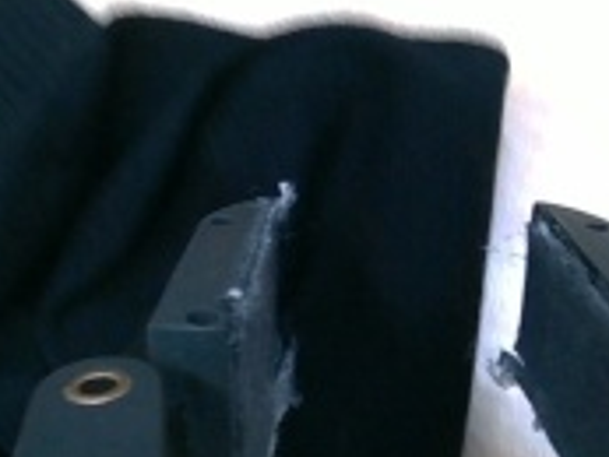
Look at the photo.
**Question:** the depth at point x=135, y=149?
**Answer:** About 5.7 inches.

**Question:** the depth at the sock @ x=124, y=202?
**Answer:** About 5.4 inches.

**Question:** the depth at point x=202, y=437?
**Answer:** About 3.0 inches.

